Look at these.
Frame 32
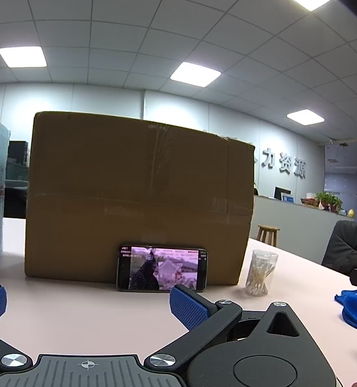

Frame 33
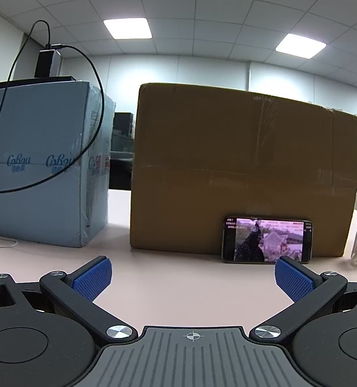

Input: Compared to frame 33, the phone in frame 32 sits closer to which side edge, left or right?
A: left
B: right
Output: A: left
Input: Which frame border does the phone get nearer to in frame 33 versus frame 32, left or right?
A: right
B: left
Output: A: right
